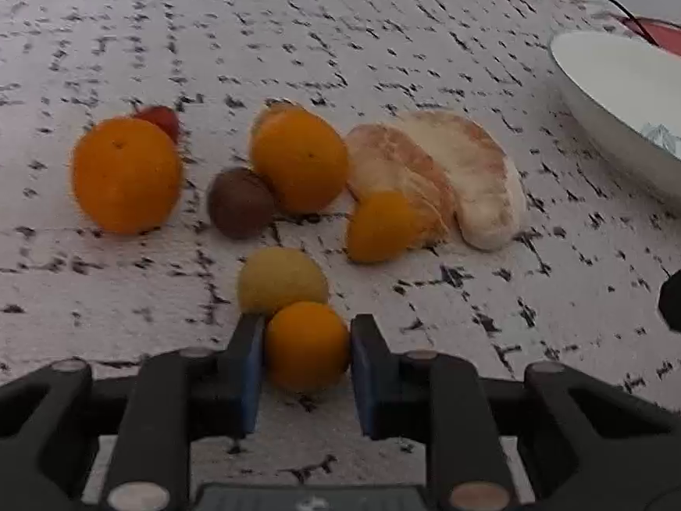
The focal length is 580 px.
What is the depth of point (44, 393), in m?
0.083
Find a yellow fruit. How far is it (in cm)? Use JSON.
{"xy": [279, 276], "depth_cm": 17.1}
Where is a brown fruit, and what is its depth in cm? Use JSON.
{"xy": [240, 199], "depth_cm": 20.3}
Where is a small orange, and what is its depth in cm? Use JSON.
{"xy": [123, 167], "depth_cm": 18.6}
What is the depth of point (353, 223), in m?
0.208
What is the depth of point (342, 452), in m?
0.148
